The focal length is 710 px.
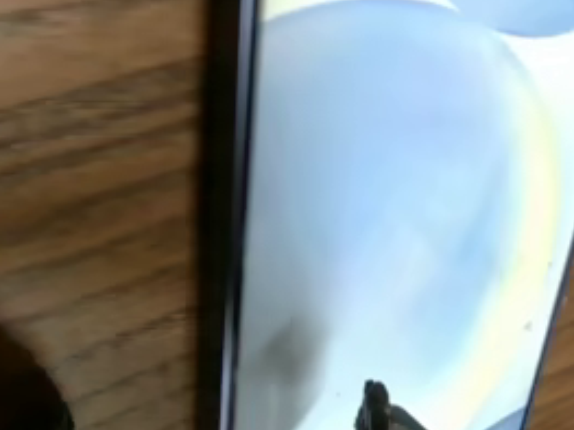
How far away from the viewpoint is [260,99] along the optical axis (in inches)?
3.00

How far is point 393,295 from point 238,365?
0.079 ft

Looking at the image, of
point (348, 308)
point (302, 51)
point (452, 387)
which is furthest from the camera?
point (452, 387)

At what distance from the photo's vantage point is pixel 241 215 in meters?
0.08

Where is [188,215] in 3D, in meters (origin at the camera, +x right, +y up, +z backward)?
(-0.013, 0.000, -0.093)

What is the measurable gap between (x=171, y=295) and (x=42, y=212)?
0.077 feet

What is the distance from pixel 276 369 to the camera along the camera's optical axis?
95 millimetres

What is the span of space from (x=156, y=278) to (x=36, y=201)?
0.02 m

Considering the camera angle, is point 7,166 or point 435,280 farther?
point 435,280

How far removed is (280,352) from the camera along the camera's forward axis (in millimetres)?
94

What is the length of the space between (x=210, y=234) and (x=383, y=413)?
0.03m

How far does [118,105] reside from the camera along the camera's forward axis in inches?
3.20

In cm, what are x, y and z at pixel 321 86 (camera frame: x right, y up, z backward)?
(0.4, 1.4, -7.9)

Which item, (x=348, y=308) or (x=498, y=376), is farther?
(x=498, y=376)

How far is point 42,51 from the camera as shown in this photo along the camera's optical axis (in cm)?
7.3

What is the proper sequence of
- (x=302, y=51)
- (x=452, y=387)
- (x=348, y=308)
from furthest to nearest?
(x=452, y=387)
(x=348, y=308)
(x=302, y=51)

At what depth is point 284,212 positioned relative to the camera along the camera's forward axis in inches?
3.31

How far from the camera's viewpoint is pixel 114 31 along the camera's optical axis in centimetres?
7.7

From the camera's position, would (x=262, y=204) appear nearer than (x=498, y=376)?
Yes

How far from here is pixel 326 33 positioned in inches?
2.99

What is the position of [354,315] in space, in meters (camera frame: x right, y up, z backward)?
(0.009, -0.014, -0.098)

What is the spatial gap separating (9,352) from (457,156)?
0.06 m
